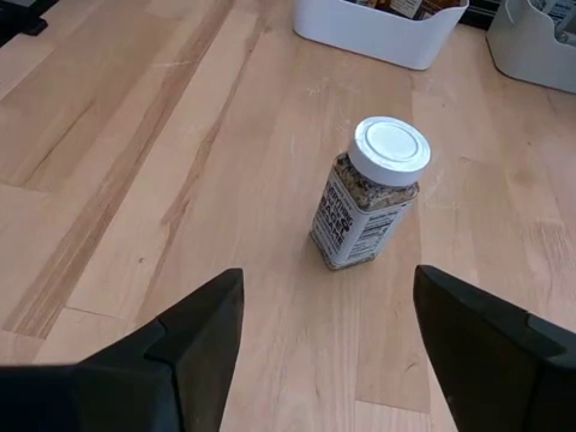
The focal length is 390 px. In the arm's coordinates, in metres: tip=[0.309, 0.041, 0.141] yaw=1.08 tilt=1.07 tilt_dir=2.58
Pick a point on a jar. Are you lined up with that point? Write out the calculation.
Jar: at (372, 186)
Where the gripper would land if lowered straight down: (272, 415)
Error right in the picture ≈ 0.045 m
Error up in the picture ≈ 0.099 m
Picture right, in the arm's axes = (cos(yaw), sin(yaw)) = (cos(1.08), sin(1.08)) = (0.471, 0.882)
Picture up, in the arm's axes = (-sin(yaw), cos(yaw)) = (-0.882, 0.471)
Move = error right × picture right + error up × picture up = 0.045 × (0.471, 0.882) + 0.099 × (-0.882, 0.471) = (-0.066, 0.086) m
Target = tip + move = (0.309, 0.041) + (-0.066, 0.086) = (0.243, 0.127) m
Distance to move = √((-0.066)² + 0.086²) = 0.108 m
Lined up (within 0.02 m)? 0.108 ≥ 0.02, so no
